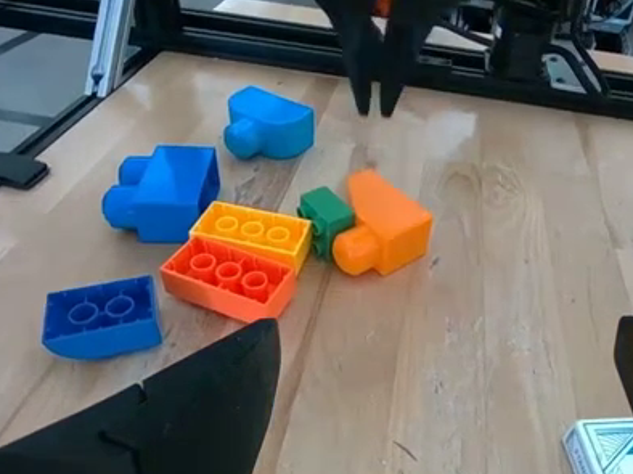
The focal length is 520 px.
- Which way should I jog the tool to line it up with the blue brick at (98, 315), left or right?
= left
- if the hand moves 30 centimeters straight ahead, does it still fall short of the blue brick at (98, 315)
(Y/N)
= N
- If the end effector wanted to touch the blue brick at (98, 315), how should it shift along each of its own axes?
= left by 15.4 centimeters / down by 6.2 centimeters / forward by 12.5 centimeters
